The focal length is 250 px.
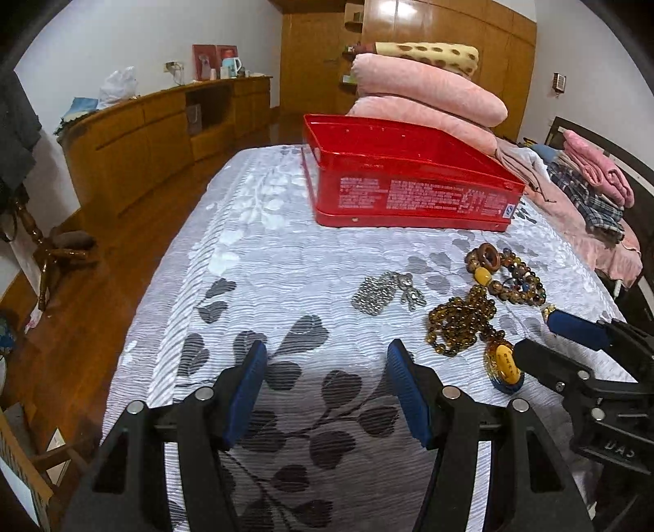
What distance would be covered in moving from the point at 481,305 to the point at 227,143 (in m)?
2.176

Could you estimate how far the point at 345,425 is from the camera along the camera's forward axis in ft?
0.348

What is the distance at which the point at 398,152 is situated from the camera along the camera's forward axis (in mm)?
388

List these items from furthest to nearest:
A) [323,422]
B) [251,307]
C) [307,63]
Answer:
[307,63] → [251,307] → [323,422]

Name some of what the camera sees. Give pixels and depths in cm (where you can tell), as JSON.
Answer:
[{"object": "wooden ring", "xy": [496, 258]}, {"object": "table", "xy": [245, 254], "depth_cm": 18.7}, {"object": "amber bead necklace", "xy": [460, 323]}, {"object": "yellow oval pendant", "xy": [505, 364], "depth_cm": 12.3}, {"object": "wooden sideboard", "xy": [164, 127], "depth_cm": 109.5}, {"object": "silver chain", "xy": [382, 293]}]

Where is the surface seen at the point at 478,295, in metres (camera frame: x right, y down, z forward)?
(0.112, 0.012, 0.162)

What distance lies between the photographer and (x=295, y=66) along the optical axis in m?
2.716

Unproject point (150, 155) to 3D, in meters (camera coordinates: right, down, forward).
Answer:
(-1.055, -0.735, 1.090)

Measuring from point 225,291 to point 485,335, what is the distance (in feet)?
0.581

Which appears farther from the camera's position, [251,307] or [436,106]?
[436,106]

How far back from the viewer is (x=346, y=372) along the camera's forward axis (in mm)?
127

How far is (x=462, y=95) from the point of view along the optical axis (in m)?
0.656

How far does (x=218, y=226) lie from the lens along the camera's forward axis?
209mm

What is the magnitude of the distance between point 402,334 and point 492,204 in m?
0.192

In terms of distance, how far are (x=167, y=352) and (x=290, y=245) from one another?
0.400ft

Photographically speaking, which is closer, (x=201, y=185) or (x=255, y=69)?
(x=201, y=185)

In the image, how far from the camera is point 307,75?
2.786m

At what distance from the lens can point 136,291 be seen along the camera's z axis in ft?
2.484
